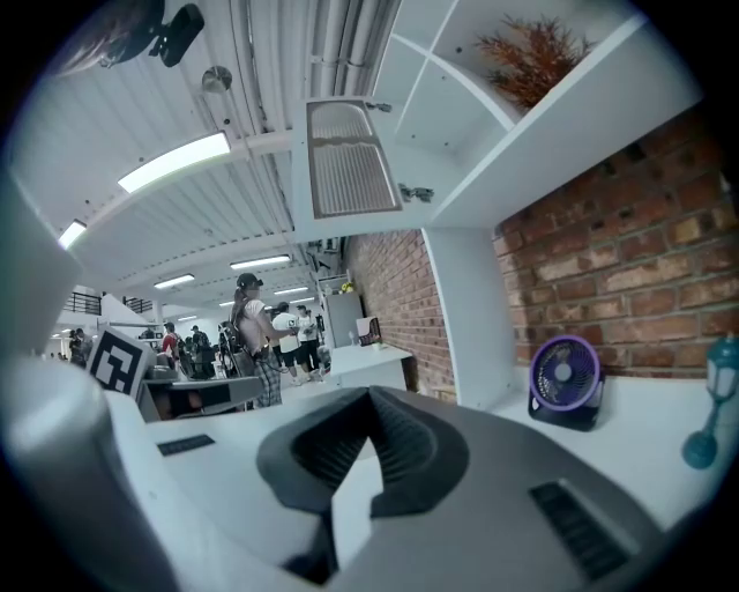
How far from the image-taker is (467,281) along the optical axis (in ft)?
1.331

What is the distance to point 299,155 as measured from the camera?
14.69 inches

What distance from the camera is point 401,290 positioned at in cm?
131.4

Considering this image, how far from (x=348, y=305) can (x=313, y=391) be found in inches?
65.32

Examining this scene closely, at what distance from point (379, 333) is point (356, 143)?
74.41 inches

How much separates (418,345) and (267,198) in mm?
2564

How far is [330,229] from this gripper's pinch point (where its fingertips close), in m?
0.333

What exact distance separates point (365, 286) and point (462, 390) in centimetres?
209.8

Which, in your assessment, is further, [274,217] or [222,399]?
[274,217]

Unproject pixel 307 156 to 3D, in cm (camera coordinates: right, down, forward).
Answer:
(-16.8, -38.2, 37.6)

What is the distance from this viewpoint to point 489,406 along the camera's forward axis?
37.1 centimetres

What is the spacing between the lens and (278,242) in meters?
2.917

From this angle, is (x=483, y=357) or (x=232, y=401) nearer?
(x=232, y=401)

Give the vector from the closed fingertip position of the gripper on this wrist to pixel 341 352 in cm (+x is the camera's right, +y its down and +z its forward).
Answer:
(-32.5, 55.8, 182.6)

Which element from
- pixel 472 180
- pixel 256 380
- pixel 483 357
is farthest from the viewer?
pixel 483 357

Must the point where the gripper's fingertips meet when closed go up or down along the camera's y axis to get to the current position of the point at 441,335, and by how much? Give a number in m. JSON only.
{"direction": "down", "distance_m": 0.150}

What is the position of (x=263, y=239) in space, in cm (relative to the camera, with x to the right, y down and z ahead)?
(-197.3, -109.5, 284.7)

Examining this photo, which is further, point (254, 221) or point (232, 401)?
point (254, 221)

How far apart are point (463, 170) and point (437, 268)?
0.402 m

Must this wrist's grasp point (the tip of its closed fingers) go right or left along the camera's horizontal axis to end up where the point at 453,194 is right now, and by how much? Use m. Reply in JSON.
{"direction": "right", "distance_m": 0.165}

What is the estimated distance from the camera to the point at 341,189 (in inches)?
14.80

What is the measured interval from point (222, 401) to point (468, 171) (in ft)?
2.531

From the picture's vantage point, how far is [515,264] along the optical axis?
443 millimetres

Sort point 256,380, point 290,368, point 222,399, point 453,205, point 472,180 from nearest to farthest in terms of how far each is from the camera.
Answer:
point 222,399 < point 256,380 < point 472,180 < point 453,205 < point 290,368

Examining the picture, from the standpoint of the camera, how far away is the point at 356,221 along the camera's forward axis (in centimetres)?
36.9

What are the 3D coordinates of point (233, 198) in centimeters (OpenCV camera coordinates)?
(-179.0, -132.1, 174.8)

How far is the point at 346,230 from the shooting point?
0.364 metres
